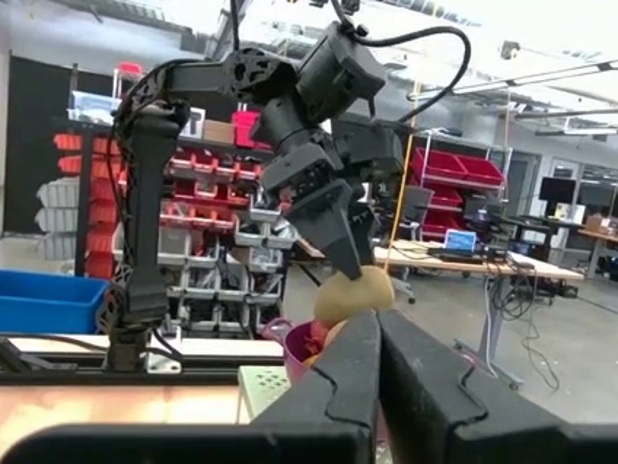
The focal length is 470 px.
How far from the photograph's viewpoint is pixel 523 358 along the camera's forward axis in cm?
344.8

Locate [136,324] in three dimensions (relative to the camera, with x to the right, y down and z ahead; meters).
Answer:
(-0.262, 0.141, 0.717)

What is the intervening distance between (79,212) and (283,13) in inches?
125.03

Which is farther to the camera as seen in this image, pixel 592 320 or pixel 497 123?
pixel 497 123

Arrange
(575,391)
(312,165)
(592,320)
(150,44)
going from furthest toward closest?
1. (150,44)
2. (592,320)
3. (575,391)
4. (312,165)

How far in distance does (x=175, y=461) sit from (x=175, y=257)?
238.5 centimetres

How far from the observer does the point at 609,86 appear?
5410 millimetres

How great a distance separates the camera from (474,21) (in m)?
4.704

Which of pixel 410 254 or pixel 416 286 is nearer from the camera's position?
pixel 410 254

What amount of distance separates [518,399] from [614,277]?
23.899 feet

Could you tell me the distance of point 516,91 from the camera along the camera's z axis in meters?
5.655

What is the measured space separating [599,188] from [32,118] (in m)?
6.158

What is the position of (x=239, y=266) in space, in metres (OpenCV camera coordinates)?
(-0.364, 0.182, 2.493)

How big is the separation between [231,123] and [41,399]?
1892 millimetres

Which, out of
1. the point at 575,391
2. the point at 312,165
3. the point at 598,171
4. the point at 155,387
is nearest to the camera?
the point at 312,165

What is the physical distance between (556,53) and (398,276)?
118.43 inches

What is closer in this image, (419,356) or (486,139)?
(419,356)

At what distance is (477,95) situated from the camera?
18.751 feet

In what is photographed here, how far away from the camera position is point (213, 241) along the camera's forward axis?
2447 millimetres

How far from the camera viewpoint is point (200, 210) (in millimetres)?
2385

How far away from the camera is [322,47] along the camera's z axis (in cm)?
44.8

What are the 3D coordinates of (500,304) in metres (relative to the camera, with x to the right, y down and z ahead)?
(1.217, 0.458, 2.911)

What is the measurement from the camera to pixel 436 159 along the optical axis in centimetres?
519.0
